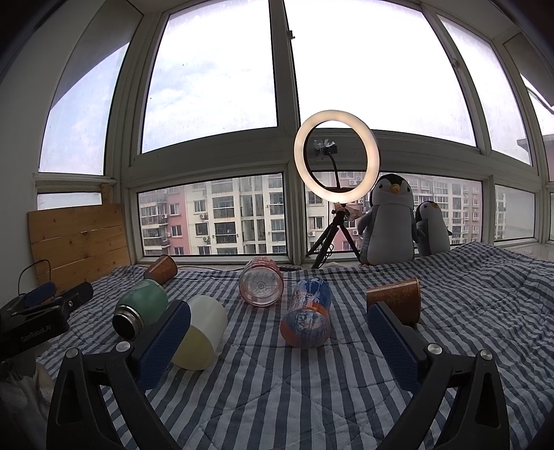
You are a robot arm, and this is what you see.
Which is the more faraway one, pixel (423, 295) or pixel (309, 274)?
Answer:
Of pixel (423, 295) and pixel (309, 274), the one with the larger depth is pixel (309, 274).
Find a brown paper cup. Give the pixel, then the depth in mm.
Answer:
(396, 299), 268 mm
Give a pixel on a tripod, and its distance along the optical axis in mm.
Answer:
(340, 218), 589 mm
